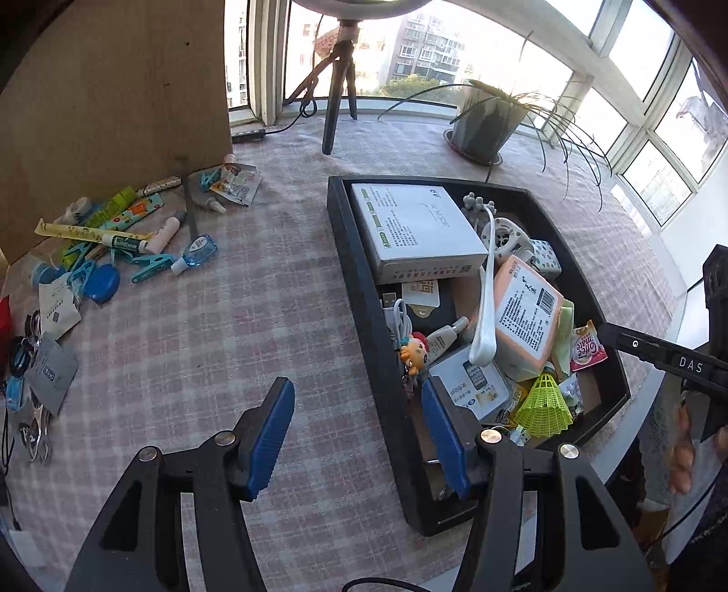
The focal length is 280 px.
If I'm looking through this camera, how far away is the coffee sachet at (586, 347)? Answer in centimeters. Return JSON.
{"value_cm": 27.7}
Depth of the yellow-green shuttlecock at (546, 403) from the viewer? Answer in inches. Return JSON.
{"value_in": 7.9}
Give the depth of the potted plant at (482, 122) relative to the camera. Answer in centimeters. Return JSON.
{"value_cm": 37.5}
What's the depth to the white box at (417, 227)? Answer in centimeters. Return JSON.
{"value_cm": 26.5}
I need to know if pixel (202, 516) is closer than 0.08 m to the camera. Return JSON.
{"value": true}
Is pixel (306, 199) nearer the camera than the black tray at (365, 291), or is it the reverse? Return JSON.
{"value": "black tray at (365, 291)"}
